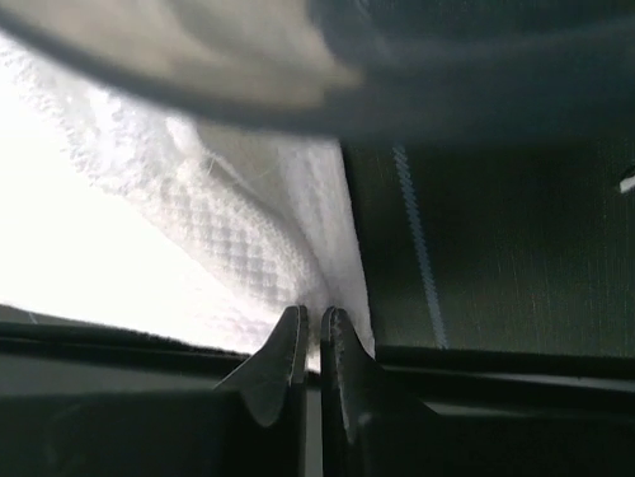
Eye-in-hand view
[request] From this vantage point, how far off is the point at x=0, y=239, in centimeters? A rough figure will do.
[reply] Roughly 22 centimeters.
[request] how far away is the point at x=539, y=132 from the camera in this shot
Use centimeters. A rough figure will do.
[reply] Looks like 10 centimeters.
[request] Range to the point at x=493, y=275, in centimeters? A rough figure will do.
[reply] 12 centimeters, roughly.
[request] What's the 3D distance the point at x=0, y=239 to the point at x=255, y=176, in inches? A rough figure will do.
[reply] My estimate is 6 inches.
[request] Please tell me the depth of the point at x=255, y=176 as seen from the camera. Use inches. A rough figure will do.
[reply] Its depth is about 6 inches.
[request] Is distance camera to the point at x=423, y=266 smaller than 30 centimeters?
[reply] yes
